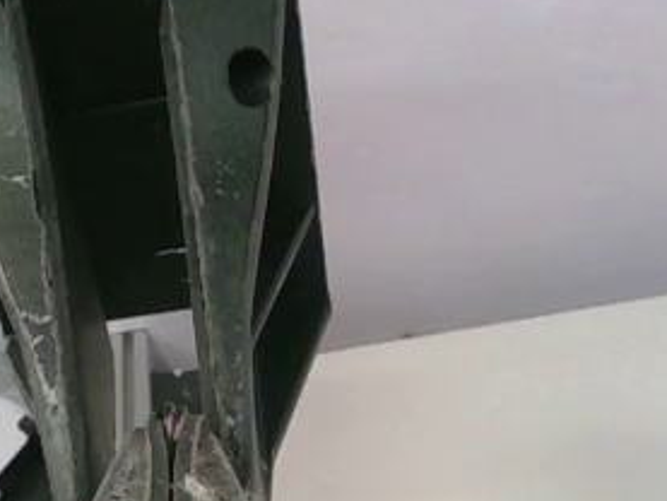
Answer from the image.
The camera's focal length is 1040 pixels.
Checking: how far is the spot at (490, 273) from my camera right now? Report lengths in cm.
81.7 cm
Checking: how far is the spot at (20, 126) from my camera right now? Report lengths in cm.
16.7 cm
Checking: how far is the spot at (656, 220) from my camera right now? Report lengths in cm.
81.6 cm
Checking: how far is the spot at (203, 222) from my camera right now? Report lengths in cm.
16.7 cm
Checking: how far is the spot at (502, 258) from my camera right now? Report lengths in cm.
81.2 cm
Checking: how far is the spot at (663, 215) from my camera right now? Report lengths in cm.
81.5 cm
